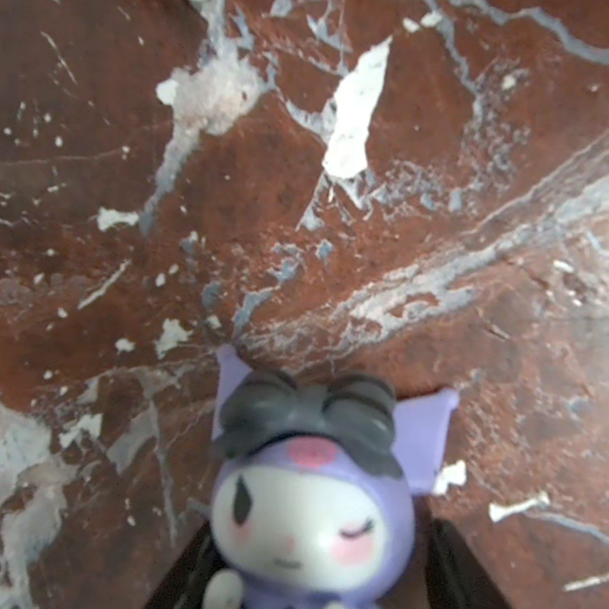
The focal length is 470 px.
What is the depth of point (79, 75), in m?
0.11
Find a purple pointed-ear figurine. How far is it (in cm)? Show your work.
Pixel: (333, 452)
Opposite edges: (211, 500), (413, 540)
Size in the image = √((413 - 211)² + (540 - 500)²) = 206 px
Real size ≈ 3.5 cm
Depth = focal length · real size / size in the image = 470 · 3.5 / 206 = 8.0 cm
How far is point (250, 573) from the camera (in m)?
0.07
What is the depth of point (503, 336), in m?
0.10
